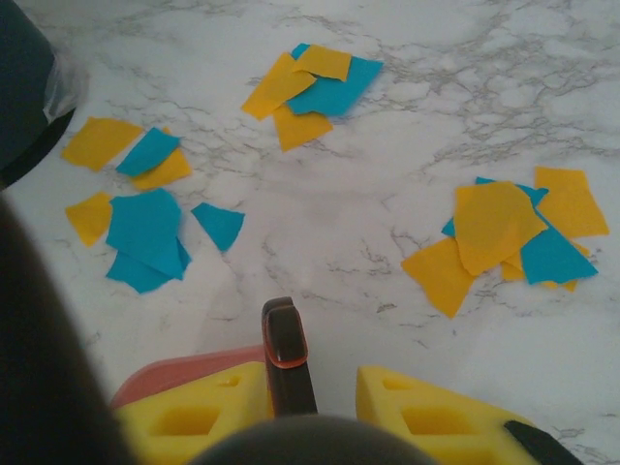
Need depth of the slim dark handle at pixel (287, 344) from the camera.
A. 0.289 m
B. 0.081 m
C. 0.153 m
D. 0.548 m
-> C
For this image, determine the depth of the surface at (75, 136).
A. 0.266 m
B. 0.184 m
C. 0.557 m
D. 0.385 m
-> D
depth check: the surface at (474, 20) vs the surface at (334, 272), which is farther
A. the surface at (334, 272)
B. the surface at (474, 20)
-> B
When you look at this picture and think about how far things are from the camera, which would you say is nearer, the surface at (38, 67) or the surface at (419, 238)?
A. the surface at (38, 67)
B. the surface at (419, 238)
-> B
